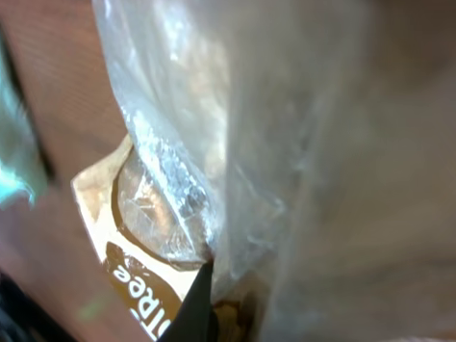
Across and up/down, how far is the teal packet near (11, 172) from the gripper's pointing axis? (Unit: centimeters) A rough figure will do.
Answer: 16 left / 2 down
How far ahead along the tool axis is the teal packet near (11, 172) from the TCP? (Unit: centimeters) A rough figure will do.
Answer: 12
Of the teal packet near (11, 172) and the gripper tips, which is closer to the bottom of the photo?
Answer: the gripper tips
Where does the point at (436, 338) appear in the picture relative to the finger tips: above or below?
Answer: below
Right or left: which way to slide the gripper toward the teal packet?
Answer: left
